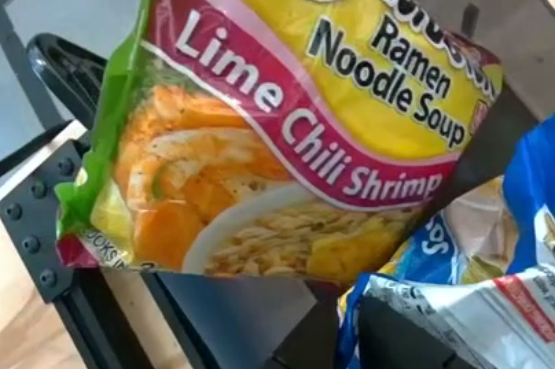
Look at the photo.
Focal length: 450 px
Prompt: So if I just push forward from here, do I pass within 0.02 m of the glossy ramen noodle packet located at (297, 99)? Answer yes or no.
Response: no

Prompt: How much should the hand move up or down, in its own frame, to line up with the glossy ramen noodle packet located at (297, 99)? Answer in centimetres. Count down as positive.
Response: -5.1

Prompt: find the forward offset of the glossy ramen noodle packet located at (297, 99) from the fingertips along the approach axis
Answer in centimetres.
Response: 1.1

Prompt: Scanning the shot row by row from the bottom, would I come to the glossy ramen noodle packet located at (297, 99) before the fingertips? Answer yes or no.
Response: no

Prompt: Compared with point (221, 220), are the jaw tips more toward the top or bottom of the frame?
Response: bottom

